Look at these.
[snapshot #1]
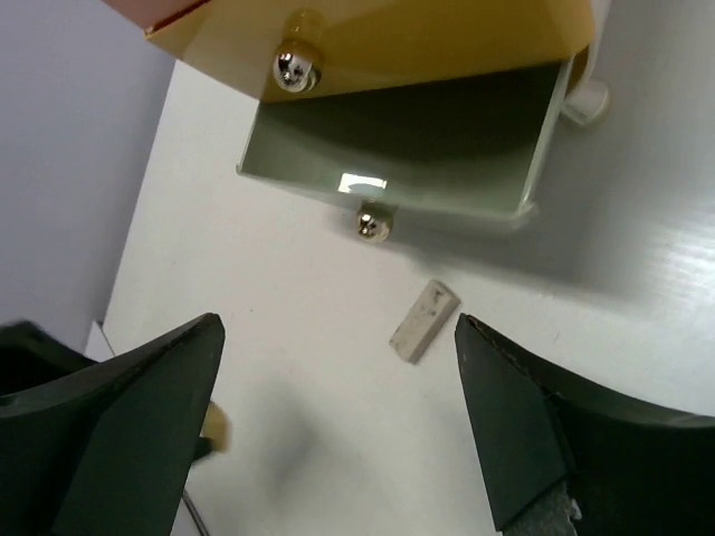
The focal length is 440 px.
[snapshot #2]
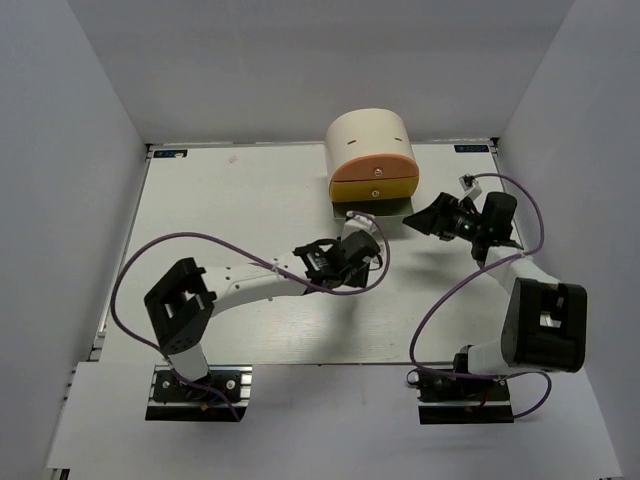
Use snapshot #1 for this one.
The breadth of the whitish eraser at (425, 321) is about 23 mm.
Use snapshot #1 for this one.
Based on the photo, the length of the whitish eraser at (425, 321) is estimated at 56 mm.
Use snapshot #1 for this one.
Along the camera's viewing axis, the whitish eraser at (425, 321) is 276 mm out.
